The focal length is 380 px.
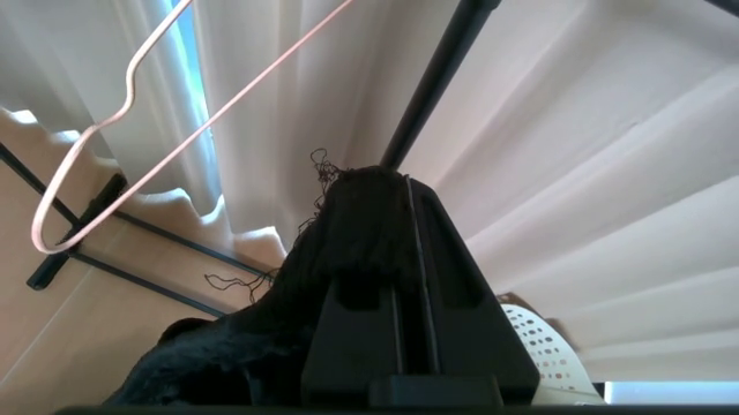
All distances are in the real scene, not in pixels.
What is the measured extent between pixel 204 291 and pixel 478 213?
0.87 meters

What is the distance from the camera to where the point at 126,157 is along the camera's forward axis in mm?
1044

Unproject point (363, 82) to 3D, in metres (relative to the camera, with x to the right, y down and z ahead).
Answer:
(-0.003, -0.197, 0.586)

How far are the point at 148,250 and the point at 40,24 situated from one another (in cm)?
67.2

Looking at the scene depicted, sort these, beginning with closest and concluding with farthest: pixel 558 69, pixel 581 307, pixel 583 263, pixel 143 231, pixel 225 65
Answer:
pixel 558 69 < pixel 225 65 < pixel 583 263 < pixel 581 307 < pixel 143 231

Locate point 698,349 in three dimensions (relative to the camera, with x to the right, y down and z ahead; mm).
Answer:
(801, 346, 869)

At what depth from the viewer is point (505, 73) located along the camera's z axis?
0.47 meters

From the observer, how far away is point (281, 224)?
1185mm

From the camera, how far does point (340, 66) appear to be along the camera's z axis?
1.834 ft

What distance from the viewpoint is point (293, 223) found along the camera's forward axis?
109.6 cm

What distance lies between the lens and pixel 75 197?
46.00 inches

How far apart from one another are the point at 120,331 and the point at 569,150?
1.20 m

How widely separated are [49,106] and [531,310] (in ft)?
4.97

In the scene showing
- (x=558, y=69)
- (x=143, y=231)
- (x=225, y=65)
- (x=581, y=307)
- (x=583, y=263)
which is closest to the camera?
(x=558, y=69)

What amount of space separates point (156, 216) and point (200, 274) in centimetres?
25.2

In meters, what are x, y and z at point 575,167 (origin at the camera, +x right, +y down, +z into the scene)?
(0.304, -0.056, 0.529)

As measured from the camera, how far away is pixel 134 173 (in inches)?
44.22

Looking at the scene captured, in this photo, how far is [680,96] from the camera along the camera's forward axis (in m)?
0.39

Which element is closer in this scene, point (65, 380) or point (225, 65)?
point (225, 65)

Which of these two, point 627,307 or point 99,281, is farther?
point 99,281

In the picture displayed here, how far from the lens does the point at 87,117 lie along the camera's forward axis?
1.03m

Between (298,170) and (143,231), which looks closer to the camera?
(298,170)

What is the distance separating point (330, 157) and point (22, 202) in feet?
3.42
